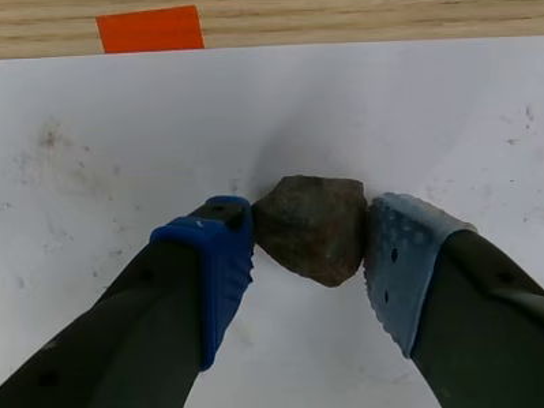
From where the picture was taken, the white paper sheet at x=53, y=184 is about 121 millimetres away.
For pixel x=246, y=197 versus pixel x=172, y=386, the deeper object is pixel x=246, y=197.
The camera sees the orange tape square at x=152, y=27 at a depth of 105 millimetres.
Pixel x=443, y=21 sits 104 millimetres from the camera.
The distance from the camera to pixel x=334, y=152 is 116 millimetres.
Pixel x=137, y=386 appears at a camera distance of 84 millimetres.
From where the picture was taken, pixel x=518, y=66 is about 107 millimetres away.
